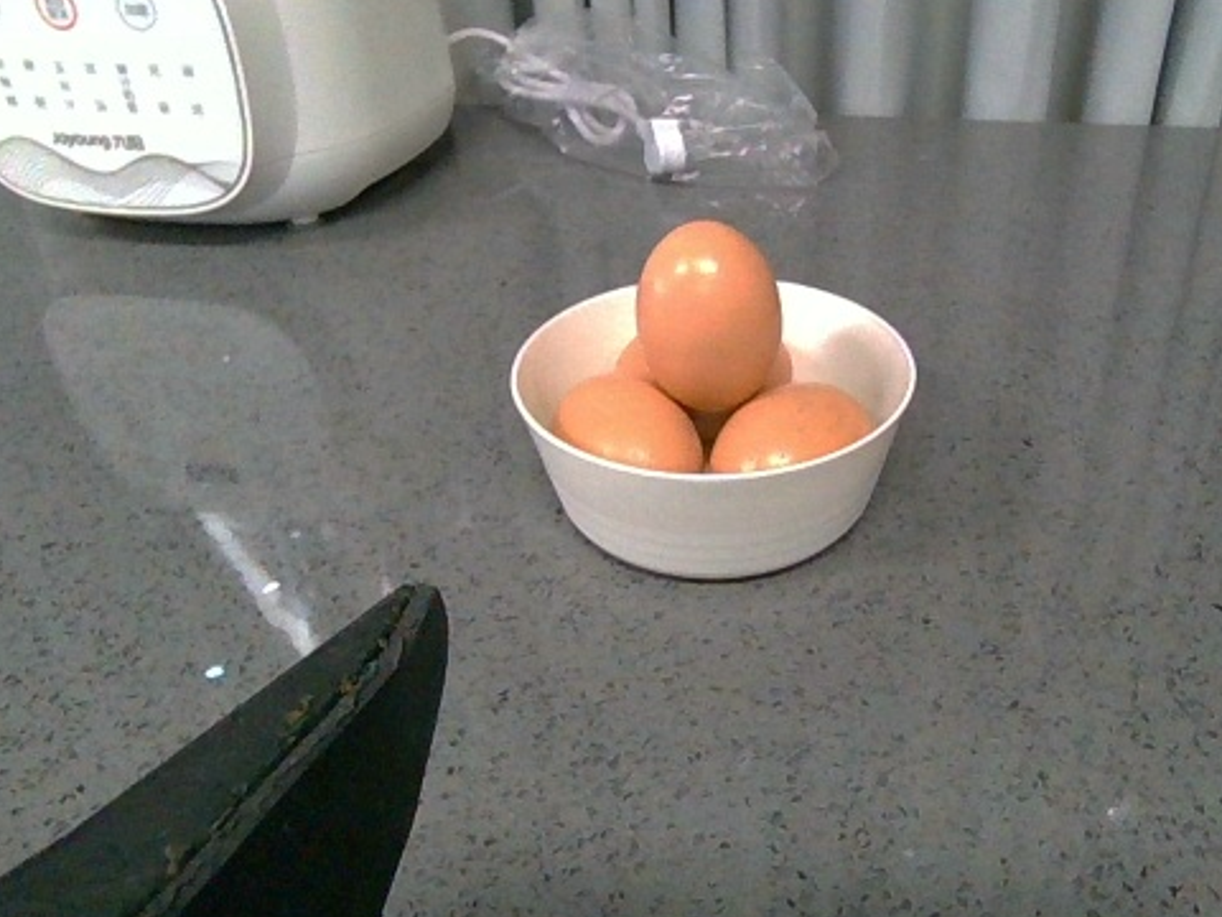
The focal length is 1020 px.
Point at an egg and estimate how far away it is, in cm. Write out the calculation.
Position in the image: (709, 291)
Edges: (709, 220), (709, 411)
Span in the image = 411 - 220 = 191 px
Real span ≈ 5.5 cm
Depth = focal length × real span / span in the image = 1020 × 5.5 / 191 = 29.4 cm
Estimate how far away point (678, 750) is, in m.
0.237
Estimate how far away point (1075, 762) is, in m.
0.234
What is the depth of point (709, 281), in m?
0.282
